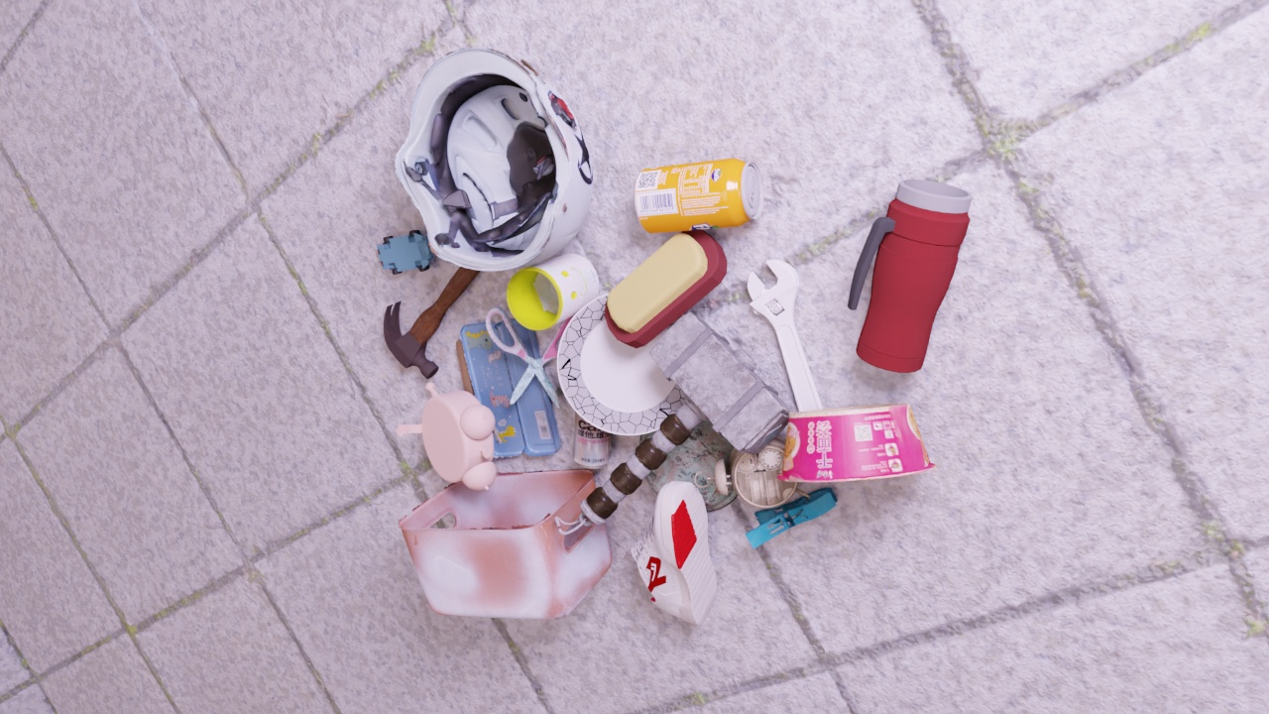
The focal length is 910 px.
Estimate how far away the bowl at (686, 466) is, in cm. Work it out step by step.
Edges: (656, 492), (716, 432)
Physical size across the line of sight ≈ 11.4 cm
Size in the image = √((716 - 656)² + (492 - 432)²) = 85 px
Distance = focal length · physical size / size in the image = 910 · 11.4 / 85 = 122.0 cm
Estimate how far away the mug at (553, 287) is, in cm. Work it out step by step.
Edges: (507, 307), (598, 275)
Physical size across the line of sight ≈ 12.6 cm
Size in the image = √((598 - 507)² + (307 - 275)²) = 96 px
Distance = focal length · physical size / size in the image = 910 · 12.6 / 96 = 119.4 cm
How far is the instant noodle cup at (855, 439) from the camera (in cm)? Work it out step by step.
Edges: (779, 476), (933, 465)
Physical size across the line of sight ≈ 17.8 cm
Size in the image = √((933 - 779)² + (476 - 465)²) = 154 px
Distance = focal length · physical size / size in the image = 910 · 17.8 / 154 = 105.2 cm
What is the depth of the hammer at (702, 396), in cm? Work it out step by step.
Edges: (561, 533), (744, 362)
Physical size across the line of sight ≈ 31.1 cm
Size in the image = √((744 - 561)² + (533 - 362)²) = 250 px
Distance = focal length · physical size / size in the image = 910 · 31.1 / 250 = 113.2 cm
